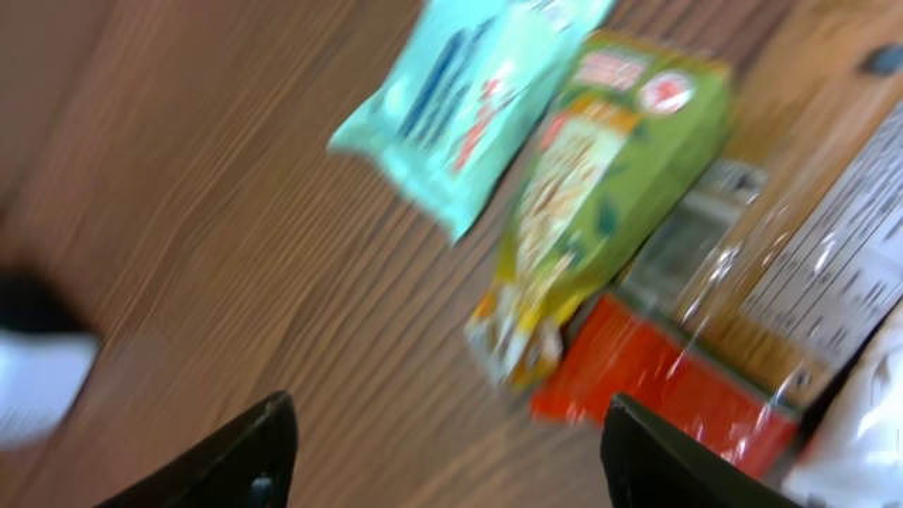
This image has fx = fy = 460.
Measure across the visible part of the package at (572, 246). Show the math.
Real size ≈ 13.6 cm
Edge pixels: (502, 382), (674, 53)
Apparent size = √((674 - 502)² + (382 - 53)²) = 371 px
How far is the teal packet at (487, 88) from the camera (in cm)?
19.9
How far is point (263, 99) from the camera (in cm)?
27.0
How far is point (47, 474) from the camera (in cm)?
35.2
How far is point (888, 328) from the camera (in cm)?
13.3
